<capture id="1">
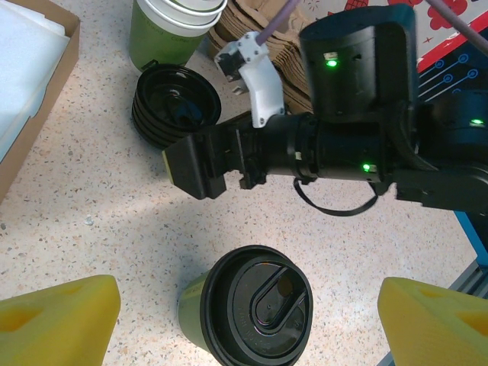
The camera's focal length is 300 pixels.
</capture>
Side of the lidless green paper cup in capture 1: left.
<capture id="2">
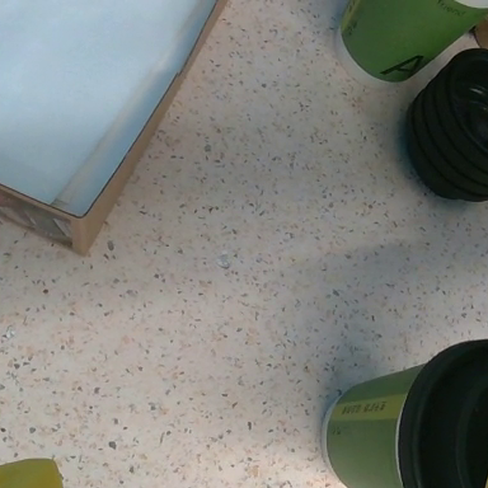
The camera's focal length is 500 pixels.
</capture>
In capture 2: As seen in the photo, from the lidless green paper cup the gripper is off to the left.
